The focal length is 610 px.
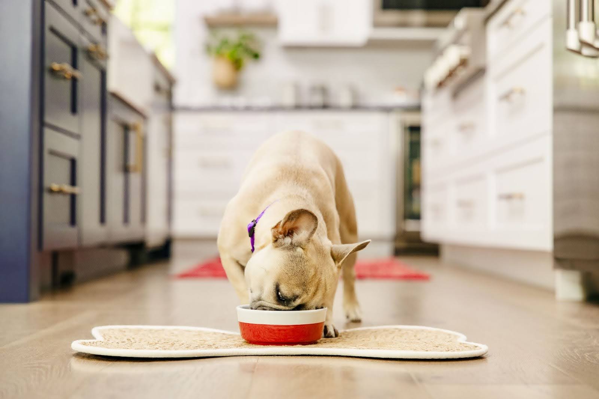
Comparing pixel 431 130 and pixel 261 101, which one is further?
pixel 261 101

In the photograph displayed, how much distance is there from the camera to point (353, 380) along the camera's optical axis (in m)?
1.12

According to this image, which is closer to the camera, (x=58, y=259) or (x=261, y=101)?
(x=58, y=259)

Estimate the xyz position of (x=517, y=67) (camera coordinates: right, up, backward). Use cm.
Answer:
(103, 62, -289)

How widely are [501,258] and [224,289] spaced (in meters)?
1.70

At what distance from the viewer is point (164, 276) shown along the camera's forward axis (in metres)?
3.35

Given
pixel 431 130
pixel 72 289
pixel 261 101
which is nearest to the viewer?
pixel 72 289

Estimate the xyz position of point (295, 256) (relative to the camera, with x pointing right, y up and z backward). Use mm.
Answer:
(-9, -124, -1348)

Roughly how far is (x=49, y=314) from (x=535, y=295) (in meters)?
1.89

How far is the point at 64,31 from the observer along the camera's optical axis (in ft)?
8.00

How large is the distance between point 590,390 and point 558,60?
1.68 m

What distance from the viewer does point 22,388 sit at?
106 centimetres

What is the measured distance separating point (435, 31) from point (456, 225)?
248cm

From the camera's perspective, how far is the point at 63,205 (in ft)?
8.09

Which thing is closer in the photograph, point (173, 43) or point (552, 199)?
point (552, 199)

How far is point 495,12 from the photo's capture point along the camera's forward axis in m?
3.24

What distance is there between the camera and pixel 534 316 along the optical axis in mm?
2002

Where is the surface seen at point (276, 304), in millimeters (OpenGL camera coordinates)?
(-50, -234, -1367)

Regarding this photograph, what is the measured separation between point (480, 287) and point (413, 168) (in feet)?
8.21

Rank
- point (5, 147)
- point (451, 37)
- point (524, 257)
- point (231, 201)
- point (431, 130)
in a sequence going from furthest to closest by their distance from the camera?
point (431, 130), point (451, 37), point (524, 257), point (5, 147), point (231, 201)

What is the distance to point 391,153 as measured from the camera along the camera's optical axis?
527cm

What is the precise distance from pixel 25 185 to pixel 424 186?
11.1 feet

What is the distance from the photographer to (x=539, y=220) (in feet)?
8.55
